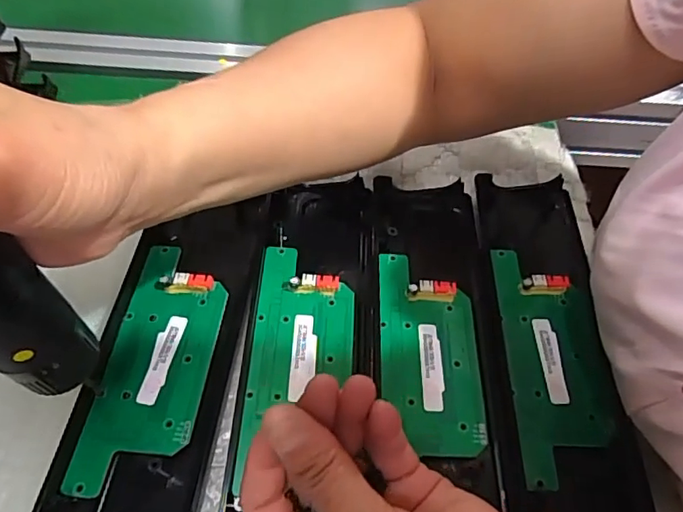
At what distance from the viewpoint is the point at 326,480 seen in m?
0.17

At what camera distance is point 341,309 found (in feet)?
0.98

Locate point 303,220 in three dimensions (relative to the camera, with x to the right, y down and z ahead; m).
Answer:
(-0.025, -0.023, 0.335)

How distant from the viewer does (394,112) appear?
273mm

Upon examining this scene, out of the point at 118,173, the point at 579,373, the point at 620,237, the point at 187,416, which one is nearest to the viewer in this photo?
the point at 118,173

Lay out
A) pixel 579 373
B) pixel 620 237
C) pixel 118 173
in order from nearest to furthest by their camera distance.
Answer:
pixel 118 173
pixel 620 237
pixel 579 373

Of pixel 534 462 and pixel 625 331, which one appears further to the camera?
pixel 534 462

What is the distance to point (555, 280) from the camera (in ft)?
1.02

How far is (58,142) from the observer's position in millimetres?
141

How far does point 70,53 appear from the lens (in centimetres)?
42.4

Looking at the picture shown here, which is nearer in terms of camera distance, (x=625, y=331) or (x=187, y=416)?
(x=625, y=331)

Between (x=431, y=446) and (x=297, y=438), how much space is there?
114 mm

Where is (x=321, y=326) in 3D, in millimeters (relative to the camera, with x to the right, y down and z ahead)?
(-11, 40, 291)

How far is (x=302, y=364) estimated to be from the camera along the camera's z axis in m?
0.28

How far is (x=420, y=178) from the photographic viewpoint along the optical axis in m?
0.37

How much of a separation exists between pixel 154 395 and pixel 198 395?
0.073 ft

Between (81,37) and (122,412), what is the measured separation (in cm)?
33.2

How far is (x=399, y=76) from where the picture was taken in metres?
0.27

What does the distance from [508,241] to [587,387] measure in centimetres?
9.9

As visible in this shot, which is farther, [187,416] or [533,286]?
[533,286]

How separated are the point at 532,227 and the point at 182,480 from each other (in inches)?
10.02

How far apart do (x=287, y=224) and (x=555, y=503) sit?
212 millimetres

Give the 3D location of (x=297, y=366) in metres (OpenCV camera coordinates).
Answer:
(-0.023, 0.059, 0.278)
